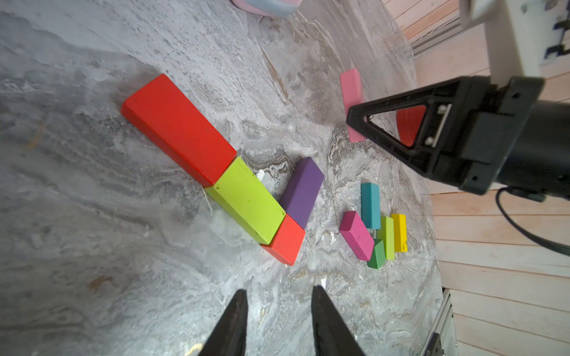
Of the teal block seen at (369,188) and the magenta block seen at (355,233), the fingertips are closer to the magenta block.
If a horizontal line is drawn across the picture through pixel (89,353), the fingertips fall above it.
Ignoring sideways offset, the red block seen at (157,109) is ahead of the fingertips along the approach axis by 2.0 inches.
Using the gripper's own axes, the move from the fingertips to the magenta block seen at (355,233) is 3.5 inches right, 2.7 inches down and 4.8 inches forward.
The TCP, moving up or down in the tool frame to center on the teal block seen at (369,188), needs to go 1.8 inches down.
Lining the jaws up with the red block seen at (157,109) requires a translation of 2.6 inches left and 2.8 inches up.
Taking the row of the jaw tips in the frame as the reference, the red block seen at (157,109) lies above it.
